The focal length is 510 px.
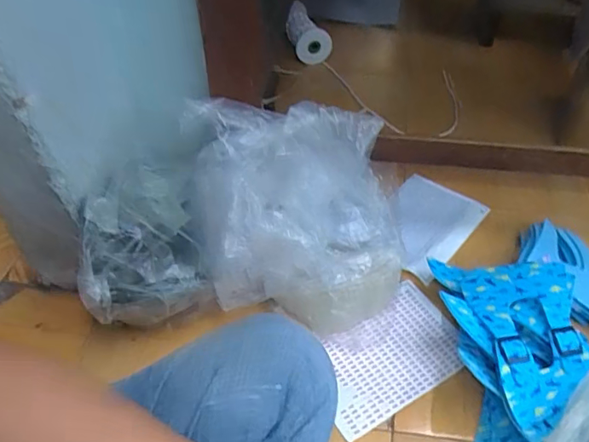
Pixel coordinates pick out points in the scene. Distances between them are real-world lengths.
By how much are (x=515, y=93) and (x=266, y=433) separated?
122.0cm

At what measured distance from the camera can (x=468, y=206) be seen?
825 millimetres

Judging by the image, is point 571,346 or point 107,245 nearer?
point 571,346

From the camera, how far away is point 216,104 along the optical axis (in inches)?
23.20

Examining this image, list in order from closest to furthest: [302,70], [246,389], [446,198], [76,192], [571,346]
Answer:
1. [246,389]
2. [571,346]
3. [76,192]
4. [446,198]
5. [302,70]

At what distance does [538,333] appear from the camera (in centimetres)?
57.0

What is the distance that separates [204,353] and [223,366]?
0.076 ft

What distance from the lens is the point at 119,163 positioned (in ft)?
2.02

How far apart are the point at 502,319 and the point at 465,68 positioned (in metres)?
0.91

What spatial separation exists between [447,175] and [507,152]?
256 millimetres

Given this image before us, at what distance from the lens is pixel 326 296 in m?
0.65

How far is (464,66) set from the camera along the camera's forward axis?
129.3 cm

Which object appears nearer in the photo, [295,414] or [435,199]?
[295,414]

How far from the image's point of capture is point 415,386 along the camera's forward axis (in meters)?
0.62

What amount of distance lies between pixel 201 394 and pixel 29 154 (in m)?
0.34

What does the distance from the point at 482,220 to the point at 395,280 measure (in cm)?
23.2

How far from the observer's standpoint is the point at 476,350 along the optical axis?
60.2 centimetres

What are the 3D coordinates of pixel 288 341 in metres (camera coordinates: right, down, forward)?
(-0.003, 0.096, 0.402)

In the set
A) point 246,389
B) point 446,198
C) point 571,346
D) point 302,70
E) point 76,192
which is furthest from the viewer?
point 302,70

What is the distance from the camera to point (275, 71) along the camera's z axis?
1.11 meters

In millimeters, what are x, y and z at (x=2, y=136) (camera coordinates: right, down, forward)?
(-293, -85, 542)

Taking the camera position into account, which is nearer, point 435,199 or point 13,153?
point 13,153

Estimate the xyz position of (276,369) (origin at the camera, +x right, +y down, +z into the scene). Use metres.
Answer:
(-0.012, 0.114, 0.389)
